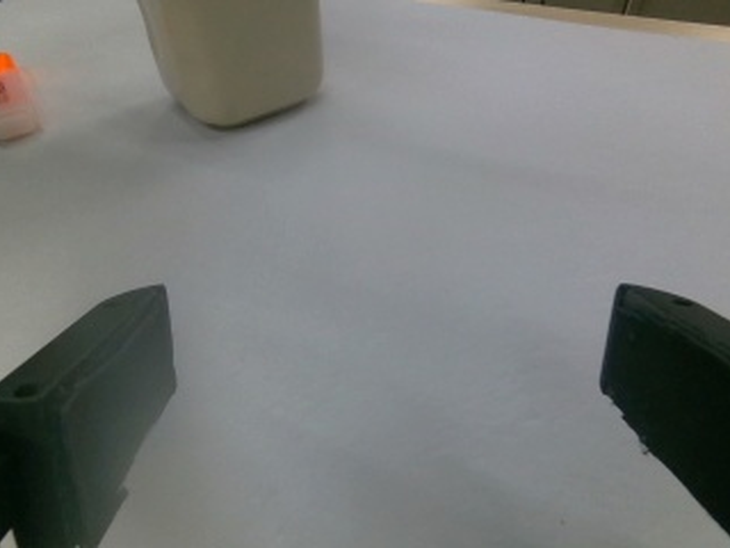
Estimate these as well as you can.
Tell me how much more distant the spot at (423, 55) is than the spot at (626, 494). Answer in inches. Just the number. -> 8.1
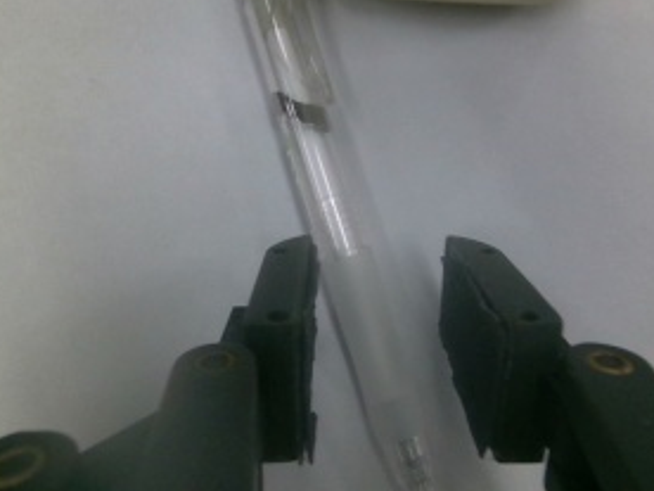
Tell me how much more distant the spot at (351, 333) is than the spot at (456, 243). Answer in inches. Just the number. -> 0.9
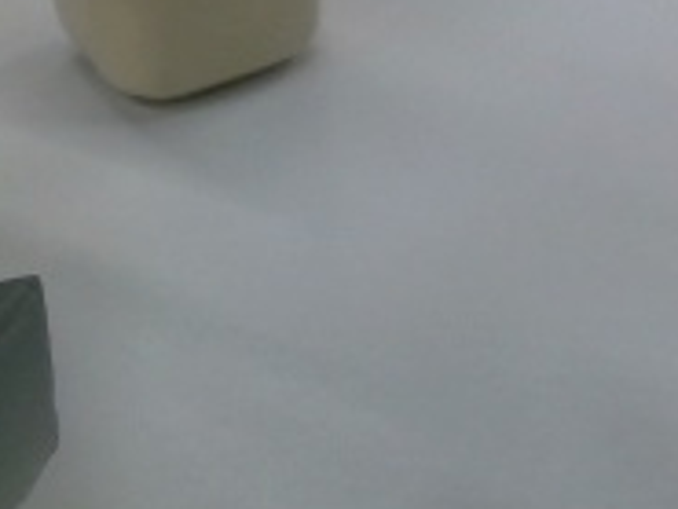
Tell me how much more distant the spot at (445, 122) is than the spot at (676, 393). Answer in inches. Just the number. -> 3.3
